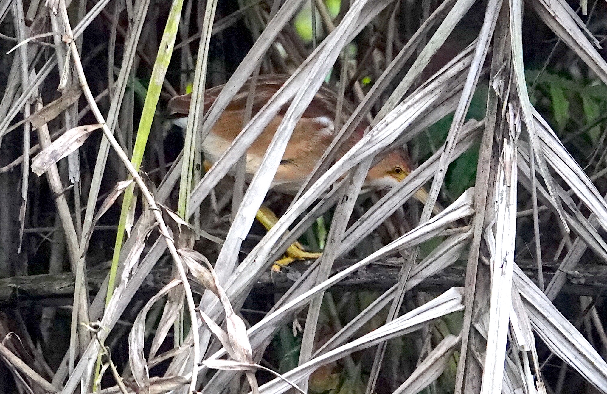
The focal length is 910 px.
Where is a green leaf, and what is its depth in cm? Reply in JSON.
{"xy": [591, 116], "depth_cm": 106.5}
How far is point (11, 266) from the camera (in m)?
1.009
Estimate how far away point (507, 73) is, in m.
0.716
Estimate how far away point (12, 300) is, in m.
0.947
